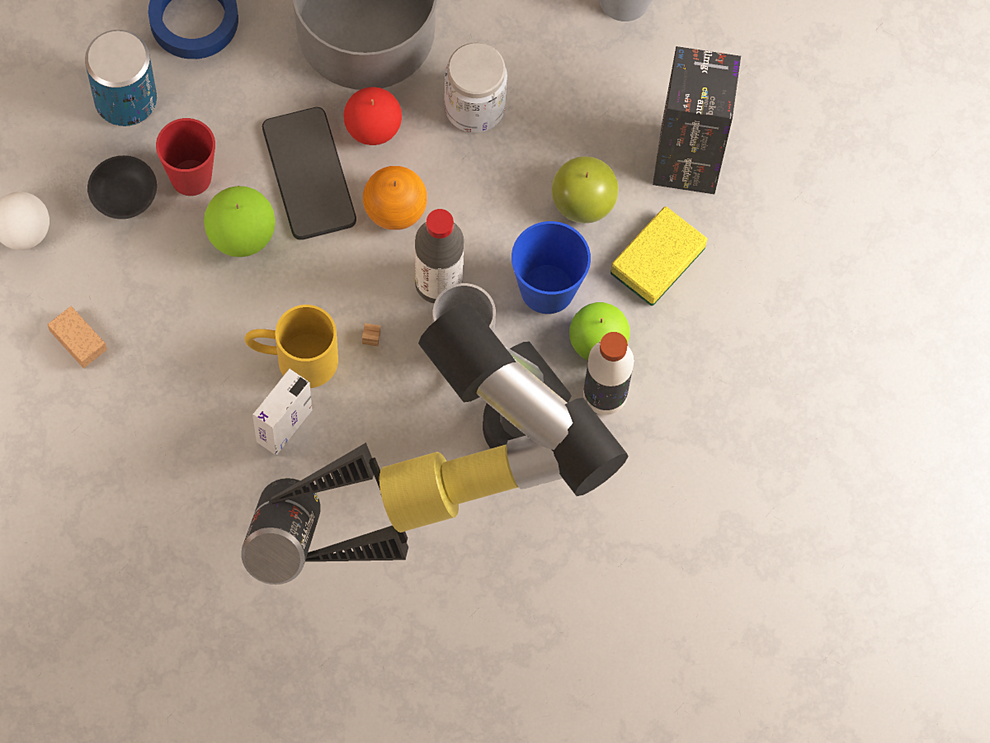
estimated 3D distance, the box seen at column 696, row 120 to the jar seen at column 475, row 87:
0.27 m
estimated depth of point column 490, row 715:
3.15 m
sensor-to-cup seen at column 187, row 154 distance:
3.37 m
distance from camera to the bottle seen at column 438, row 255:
3.21 m
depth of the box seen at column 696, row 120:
3.22 m
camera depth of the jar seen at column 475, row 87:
3.31 m
